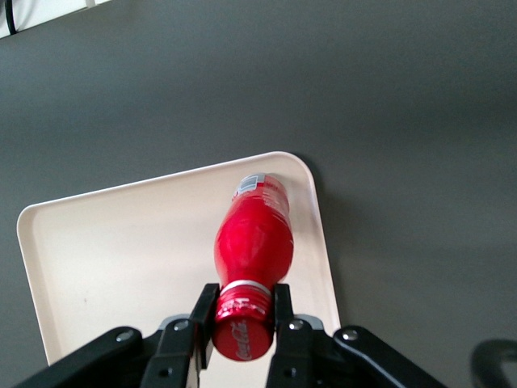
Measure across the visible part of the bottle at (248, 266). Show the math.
Physical size ≈ 3.8 cm
Endpoints: (216, 266), (289, 268)
Size in pixels = √((289 − 216)² + (268 − 266)²) = 73 px
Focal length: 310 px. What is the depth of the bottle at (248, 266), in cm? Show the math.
Distance from the camera = focal length × physical size ÷ size in pixels = 310 × 3.8 ÷ 73 = 16.1 cm
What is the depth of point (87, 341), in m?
0.368
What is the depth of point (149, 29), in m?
0.319
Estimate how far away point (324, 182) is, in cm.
28.8
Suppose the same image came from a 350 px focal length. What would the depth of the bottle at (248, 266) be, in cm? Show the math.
Distance from the camera = focal length × physical size ÷ size in pixels = 350 × 3.8 ÷ 73 = 18.2 cm
